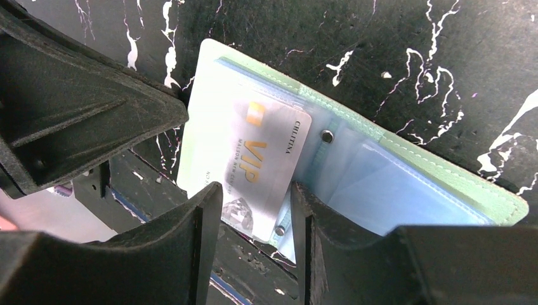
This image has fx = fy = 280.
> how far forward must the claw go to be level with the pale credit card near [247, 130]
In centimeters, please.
Approximately 1.9 centimeters
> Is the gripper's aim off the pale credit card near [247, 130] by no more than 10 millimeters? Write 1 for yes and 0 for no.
0
